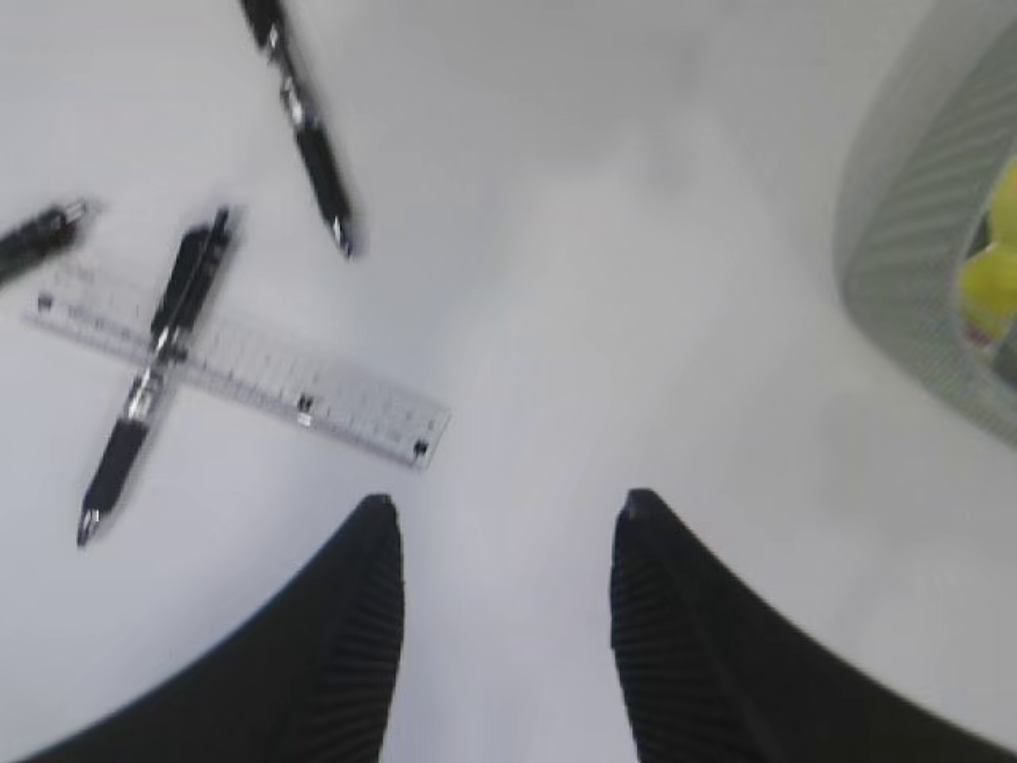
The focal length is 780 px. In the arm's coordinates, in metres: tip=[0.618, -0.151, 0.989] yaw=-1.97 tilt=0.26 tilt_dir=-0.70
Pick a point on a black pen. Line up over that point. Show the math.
Black pen: at (51, 231)
Spot straight below the gripper: (454, 328)
Offset right in the picture ≈ -0.149 m
Offset up in the picture ≈ 0.039 m
Picture right, in the arm's axes = (cos(yaw), sin(yaw)) = (cos(-1.97), sin(-1.97)) = (-0.389, -0.921)
Picture up, in the arm's axes = (-sin(yaw), cos(yaw)) = (0.921, -0.389)
Move = offset right * picture right + offset up * picture up = -0.149 * (-0.389, -0.921) + 0.039 * (0.921, -0.389) = (0.094, 0.122) m
New position = tip + move = (0.618, -0.151) + (0.094, 0.122) = (0.712, -0.029) m
Length of the move = sqrt(0.094^2 + 0.122^2) = 0.154 m
Lined up already (within 0.02 m)? 0.154 >= 0.02, so no
